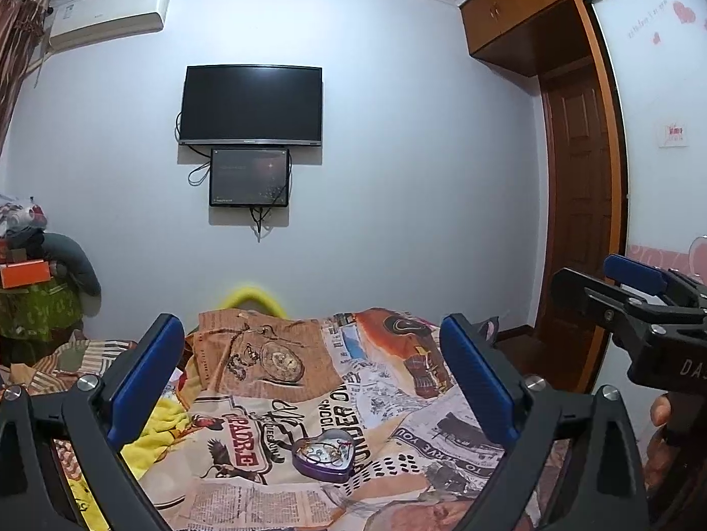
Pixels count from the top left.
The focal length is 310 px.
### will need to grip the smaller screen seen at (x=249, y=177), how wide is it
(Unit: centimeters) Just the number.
38.9

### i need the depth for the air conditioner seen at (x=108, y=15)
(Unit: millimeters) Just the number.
1216

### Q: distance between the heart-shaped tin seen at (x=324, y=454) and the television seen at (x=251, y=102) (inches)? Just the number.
59.3

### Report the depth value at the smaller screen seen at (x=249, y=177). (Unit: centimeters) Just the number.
150.6

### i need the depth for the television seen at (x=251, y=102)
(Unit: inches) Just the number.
58.3

